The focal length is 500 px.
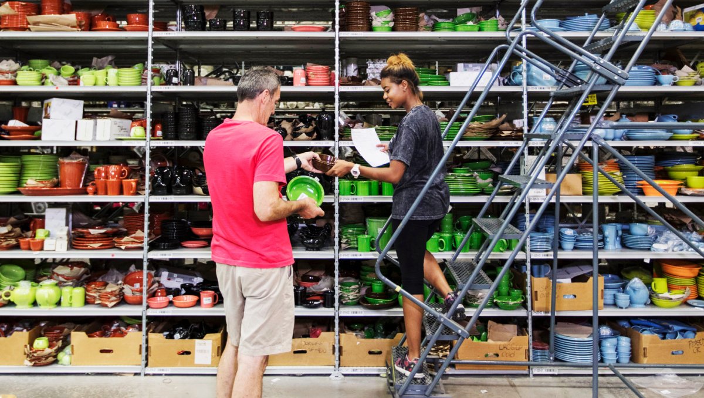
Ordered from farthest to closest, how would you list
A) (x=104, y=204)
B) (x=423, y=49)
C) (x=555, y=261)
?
(x=104, y=204), (x=423, y=49), (x=555, y=261)

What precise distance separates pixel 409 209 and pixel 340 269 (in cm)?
143

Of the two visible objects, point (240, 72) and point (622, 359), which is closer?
point (622, 359)

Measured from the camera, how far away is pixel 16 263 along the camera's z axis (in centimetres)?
454

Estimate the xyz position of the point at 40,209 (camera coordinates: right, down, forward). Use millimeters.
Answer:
(-3173, 104, 5070)

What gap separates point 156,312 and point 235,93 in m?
1.96

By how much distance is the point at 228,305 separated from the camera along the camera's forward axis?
2711 mm

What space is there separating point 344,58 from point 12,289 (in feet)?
11.8

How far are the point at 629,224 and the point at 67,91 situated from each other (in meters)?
4.98

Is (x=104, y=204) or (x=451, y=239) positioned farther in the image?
(x=104, y=204)

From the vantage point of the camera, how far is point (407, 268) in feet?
11.1

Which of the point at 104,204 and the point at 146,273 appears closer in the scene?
the point at 146,273

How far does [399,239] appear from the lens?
339 cm

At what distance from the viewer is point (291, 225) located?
14.3 ft

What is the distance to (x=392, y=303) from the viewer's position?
13.4 feet

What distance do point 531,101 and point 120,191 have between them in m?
3.93

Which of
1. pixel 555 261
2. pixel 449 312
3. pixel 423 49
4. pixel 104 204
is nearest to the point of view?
pixel 449 312

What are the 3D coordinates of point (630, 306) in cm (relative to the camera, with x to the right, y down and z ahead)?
(237, 91, 423)

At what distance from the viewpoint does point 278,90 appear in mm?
2768

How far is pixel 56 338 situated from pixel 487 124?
4.03 m

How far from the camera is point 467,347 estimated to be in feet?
13.2

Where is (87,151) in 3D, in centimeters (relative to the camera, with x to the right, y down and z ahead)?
(-276, -50, 520)

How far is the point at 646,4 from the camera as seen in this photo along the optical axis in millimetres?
4359
